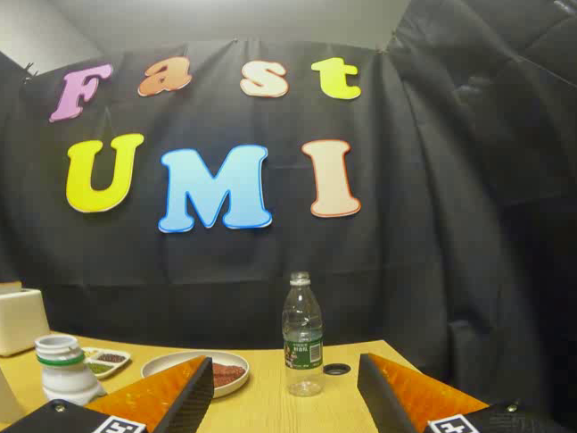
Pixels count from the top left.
From where the camera is, is the green label near (299, 357) the more distant one compared to point (185, 179)?
No.
Estimate depth: point (136, 211). Reply in plain English.
That's 79.4 cm.
Is point (317, 350) nearer to the camera than point (253, 295), or the other way round? Reply in plain English.
Point (317, 350) sits closer.
Between point (524, 295) and point (391, 111), which is at greater depth? Reply in plain English.
Looks like point (391, 111).
How much distance lies between point (317, 350) and the green label near (299, 357), point to point? Reply in plain English.
The distance is about 3.3 cm.
